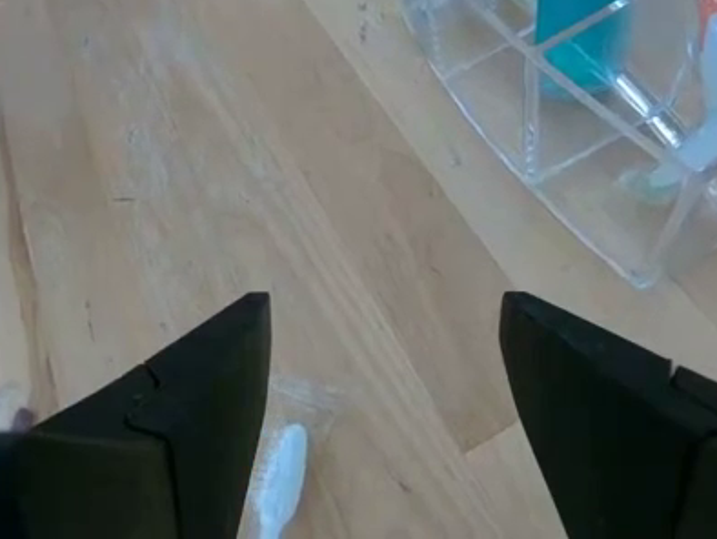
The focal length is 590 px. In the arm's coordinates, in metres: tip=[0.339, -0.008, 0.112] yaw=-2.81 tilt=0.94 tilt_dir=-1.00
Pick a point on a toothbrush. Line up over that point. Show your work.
Toothbrush: pixel (277, 476)
Where the gripper would land: (464, 431)
Error right in the image ≈ -0.063 m
Error up in the image ≈ -0.014 m
Image right, in the arm's axes = (cos(yaw), sin(yaw)) = (cos(-2.81), sin(-2.81)) = (-0.946, -0.326)
Image up, in the arm's axes = (-sin(yaw), cos(yaw)) = (0.326, -0.946)
Move = error right · image right + error up · image up = -0.063 · (-0.946, -0.326) + (-0.014) · (0.326, -0.946) = (0.055, 0.034) m
Target = tip + move = (0.339, -0.008) + (0.055, 0.034) = (0.394, 0.026) m
Length of the move = √(0.055² + 0.034²) = 0.065 m
Lined up to begin with (within 0.02 m)? 0.065 ≥ 0.02, so no
